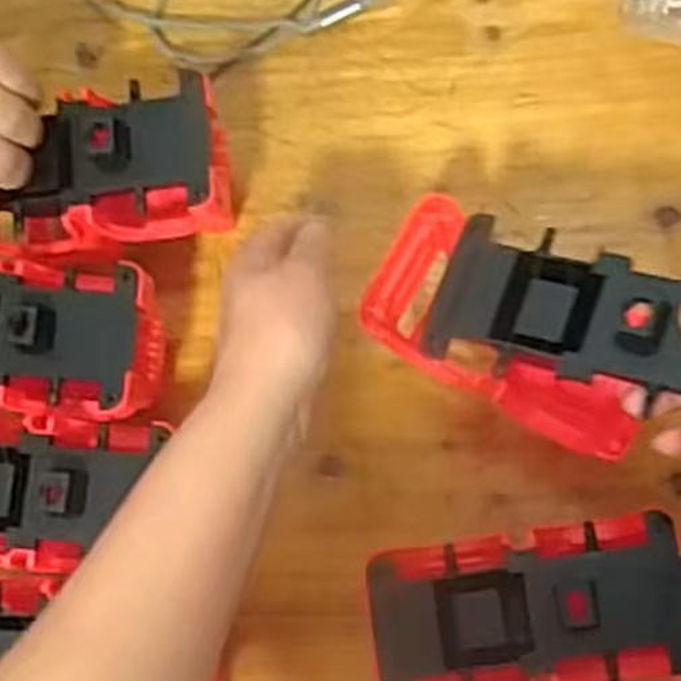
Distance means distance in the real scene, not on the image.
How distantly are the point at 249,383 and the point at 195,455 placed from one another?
37mm

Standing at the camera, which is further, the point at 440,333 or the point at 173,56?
the point at 173,56

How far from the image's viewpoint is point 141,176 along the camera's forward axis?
558mm

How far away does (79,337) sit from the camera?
0.54m

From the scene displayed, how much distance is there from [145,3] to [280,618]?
400 millimetres

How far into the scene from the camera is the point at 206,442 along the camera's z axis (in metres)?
0.38

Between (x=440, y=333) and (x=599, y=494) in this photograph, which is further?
(x=599, y=494)

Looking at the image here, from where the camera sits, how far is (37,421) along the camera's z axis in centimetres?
52.9

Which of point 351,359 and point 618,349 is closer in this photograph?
point 618,349

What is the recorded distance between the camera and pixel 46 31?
2.246ft

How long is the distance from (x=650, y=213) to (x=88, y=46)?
37.2cm

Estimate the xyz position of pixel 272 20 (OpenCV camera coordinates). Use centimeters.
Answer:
(-4.0, -19.9, 65.9)

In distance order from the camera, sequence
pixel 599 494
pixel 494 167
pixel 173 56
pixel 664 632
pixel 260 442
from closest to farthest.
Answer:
1. pixel 260 442
2. pixel 664 632
3. pixel 599 494
4. pixel 494 167
5. pixel 173 56

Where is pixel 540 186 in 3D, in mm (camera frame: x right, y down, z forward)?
(120, -91, 594)

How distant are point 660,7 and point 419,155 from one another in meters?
0.17

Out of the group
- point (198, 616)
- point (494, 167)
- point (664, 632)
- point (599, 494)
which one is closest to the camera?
point (198, 616)

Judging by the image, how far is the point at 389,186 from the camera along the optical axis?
0.61 meters

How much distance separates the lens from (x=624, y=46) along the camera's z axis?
0.60 meters

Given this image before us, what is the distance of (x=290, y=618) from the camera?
21.94 inches

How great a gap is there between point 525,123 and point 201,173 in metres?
0.20

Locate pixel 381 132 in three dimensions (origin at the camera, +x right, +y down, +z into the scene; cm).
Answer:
(2.7, -12.6, 62.8)

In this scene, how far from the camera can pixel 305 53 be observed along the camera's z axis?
650 mm

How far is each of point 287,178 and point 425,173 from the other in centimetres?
8.7
